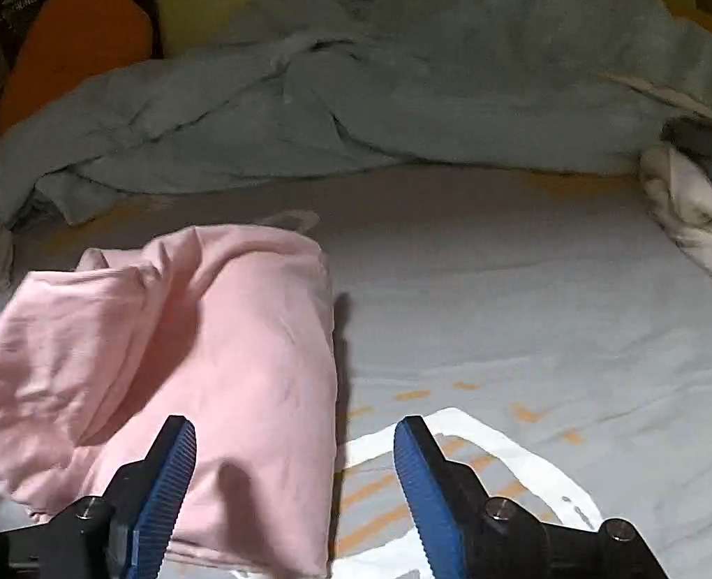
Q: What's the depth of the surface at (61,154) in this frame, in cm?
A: 52.5 cm
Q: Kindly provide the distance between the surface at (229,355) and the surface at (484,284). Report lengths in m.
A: 0.166 m
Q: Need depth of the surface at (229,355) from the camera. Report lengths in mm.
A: 168 mm
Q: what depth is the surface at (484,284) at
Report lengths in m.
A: 0.263 m
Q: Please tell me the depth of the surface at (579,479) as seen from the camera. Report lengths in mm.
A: 141 mm
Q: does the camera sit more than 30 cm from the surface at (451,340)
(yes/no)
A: no
